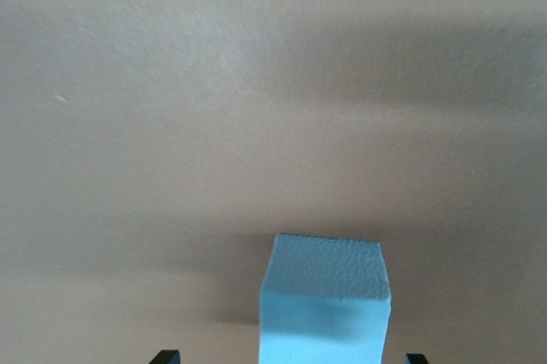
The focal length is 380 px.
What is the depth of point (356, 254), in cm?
19.8
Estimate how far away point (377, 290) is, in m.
0.167
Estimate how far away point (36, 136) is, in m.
0.195
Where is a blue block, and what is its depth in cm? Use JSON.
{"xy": [325, 291], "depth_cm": 16.3}
